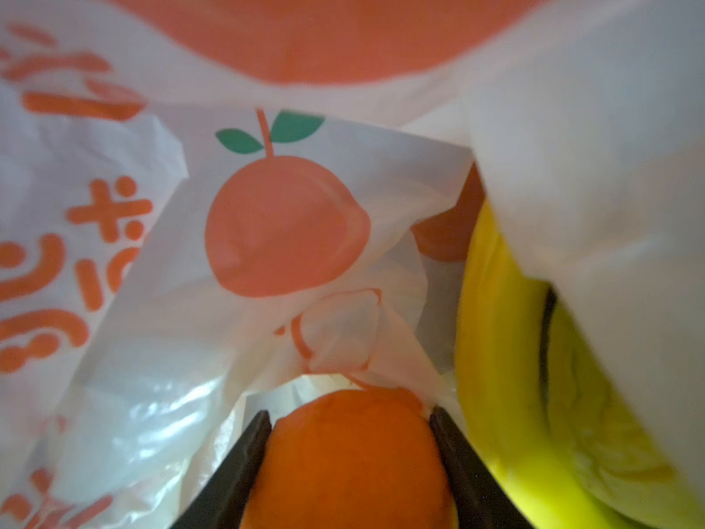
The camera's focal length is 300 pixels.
Give the depth of the spot at pixel (422,509) relative to the camera. In cm, please. Leave out the unit.
6.6
Less than 4 centimeters between the lens and the spot at pixel (453,424)?
Nope.
Estimate how far from the lens the spot at pixel (231,458) is. In cm, please. Leave out the unit.
6.9
What's the distance from my viewpoint to the spot at pixel (413,419) in cm? Leave out the unit.
7.9
Report the depth value at the spot at pixel (460,459). In cm, please. Leave out the unit.
6.9
Find the distance between the spot at pixel (453,424) and the spot at pixel (460,459). In cm, please. Leave out the unit.
1.0
What's the range from the camera to the spot at pixel (256,486) in cm? Leave out the unit.
6.7
